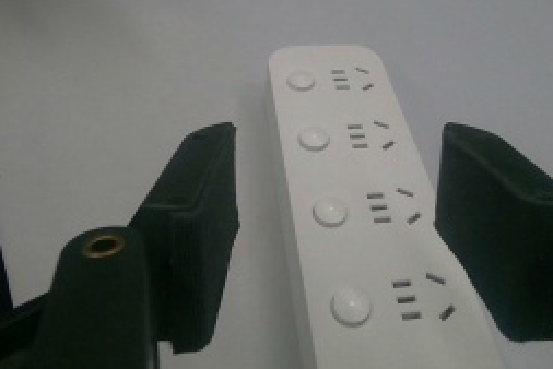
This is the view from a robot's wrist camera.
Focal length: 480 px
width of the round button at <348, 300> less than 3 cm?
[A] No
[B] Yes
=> B
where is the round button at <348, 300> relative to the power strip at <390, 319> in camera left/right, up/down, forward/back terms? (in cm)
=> 1.5 cm to the left; 0.7 cm up; 0.2 cm forward
